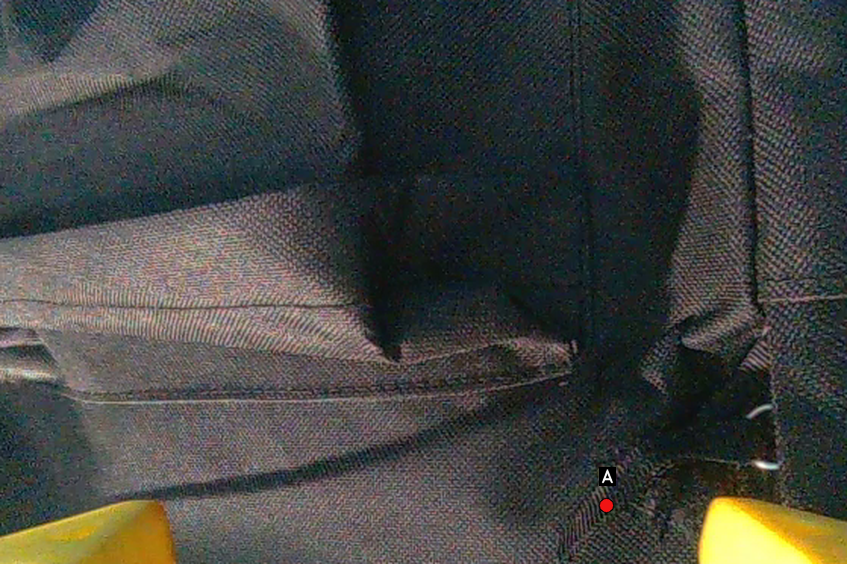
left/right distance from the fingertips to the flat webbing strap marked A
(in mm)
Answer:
right by 37
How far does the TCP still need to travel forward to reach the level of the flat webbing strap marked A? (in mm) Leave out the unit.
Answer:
28
